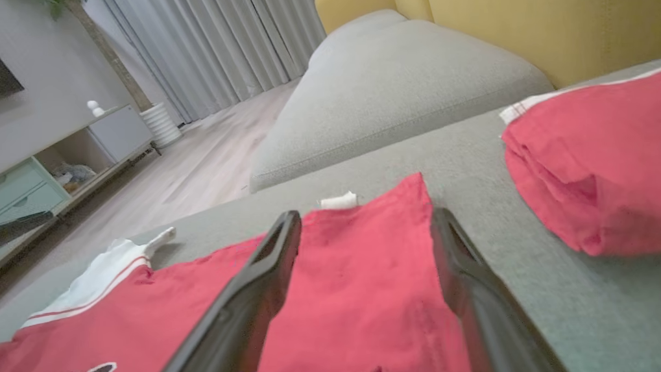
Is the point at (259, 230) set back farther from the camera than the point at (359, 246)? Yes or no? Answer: Yes
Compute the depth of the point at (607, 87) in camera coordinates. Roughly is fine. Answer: Roughly 8 inches
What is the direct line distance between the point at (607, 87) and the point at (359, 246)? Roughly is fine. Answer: Roughly 8 inches
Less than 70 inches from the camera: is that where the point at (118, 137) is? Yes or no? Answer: No
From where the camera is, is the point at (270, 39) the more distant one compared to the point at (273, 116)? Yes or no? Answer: Yes
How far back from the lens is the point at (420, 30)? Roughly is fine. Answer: Roughly 39 inches
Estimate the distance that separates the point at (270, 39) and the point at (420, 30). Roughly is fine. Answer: Roughly 111 inches
